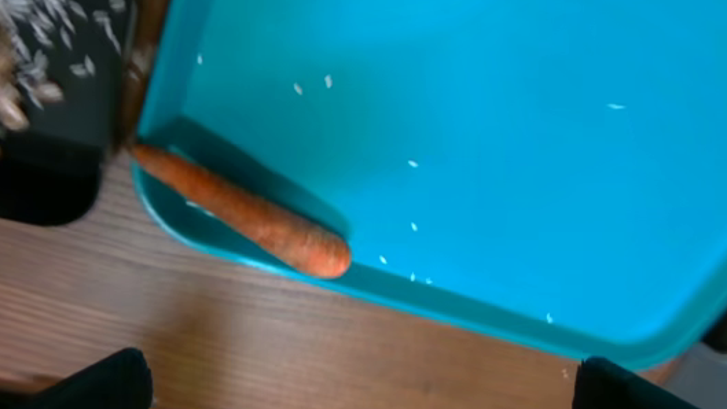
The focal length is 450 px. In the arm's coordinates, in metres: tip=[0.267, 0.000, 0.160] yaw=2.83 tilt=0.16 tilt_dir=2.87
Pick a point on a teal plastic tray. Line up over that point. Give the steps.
Teal plastic tray: pixel (542, 153)
Where the gripper would land: (315, 148)
Gap right in the picture ≈ 0.134 m
Gap up in the picture ≈ -0.008 m
Picture right, in the arm's axes = (cos(yaw), sin(yaw)) = (cos(2.83), sin(2.83)) = (-0.952, 0.307)
Picture up, in the arm's axes = (-sin(yaw), cos(yaw)) = (-0.307, -0.952)
Move = gap right × picture right + gap up × picture up = 0.134 × (-0.952, 0.307) + (-0.008) × (-0.307, -0.952) = (-0.125, 0.049) m
Target = tip + move = (0.267, 0.000) + (-0.125, 0.049) = (0.142, 0.049) m
Length of the move = √((-0.125)² + 0.049²) = 0.134 m
Lined up before moving (within 0.02 m)? 0.134 ≥ 0.02, so no
